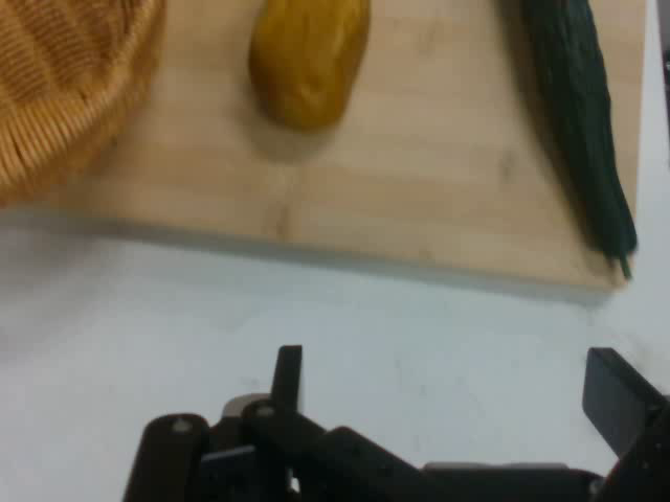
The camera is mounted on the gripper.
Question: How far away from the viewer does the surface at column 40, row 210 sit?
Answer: That's 362 mm.

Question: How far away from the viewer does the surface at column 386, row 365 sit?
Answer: That's 342 mm.

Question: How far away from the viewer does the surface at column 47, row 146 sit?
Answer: That's 246 mm.

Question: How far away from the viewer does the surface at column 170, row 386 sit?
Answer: That's 343 mm.

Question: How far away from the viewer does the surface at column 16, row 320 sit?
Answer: That's 352 mm.

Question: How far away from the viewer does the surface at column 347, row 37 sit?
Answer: That's 324 mm.

